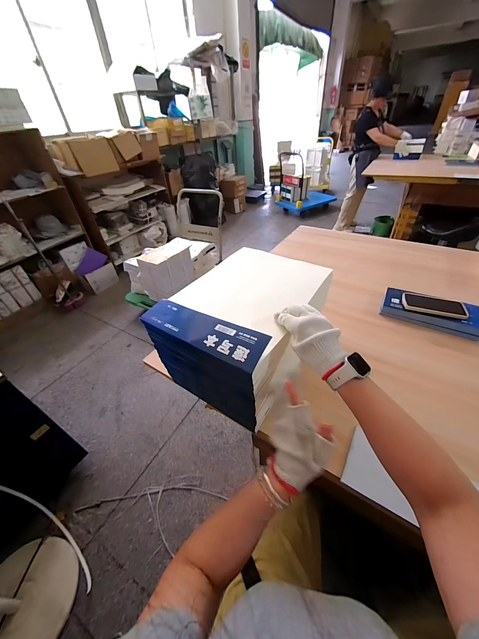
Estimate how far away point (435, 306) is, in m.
0.77
